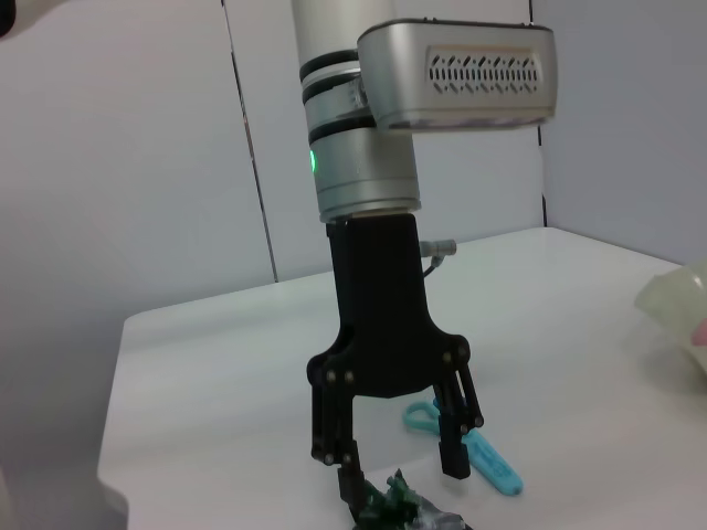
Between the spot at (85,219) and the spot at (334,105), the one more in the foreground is the spot at (334,105).
